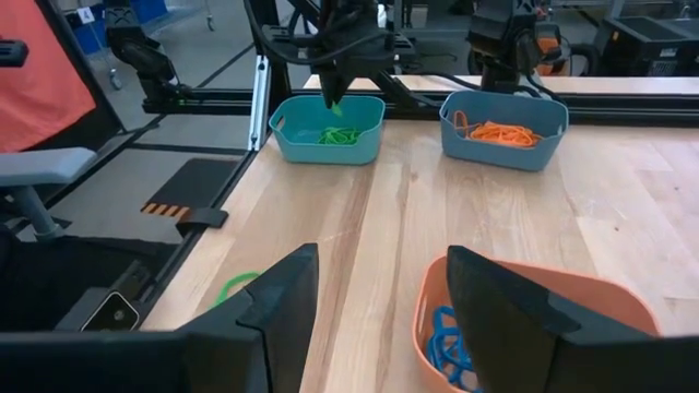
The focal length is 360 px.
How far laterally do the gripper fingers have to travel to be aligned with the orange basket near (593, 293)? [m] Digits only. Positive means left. -0.173
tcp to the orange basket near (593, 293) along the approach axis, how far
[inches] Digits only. 5.1
